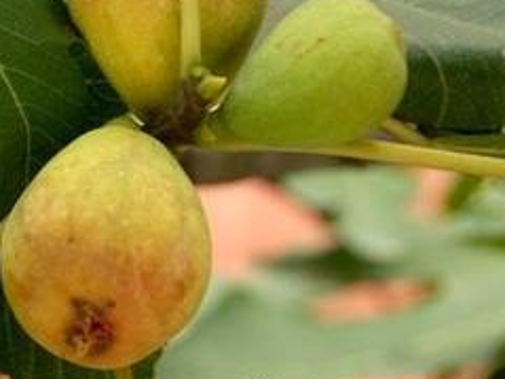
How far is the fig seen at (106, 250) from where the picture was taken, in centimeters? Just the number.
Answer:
65.7
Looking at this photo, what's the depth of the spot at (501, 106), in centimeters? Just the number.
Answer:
74.1
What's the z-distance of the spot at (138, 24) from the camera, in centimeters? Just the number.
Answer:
70.3
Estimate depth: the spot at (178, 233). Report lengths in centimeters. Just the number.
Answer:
66.3
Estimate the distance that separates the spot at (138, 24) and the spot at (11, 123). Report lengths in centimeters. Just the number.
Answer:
4.0
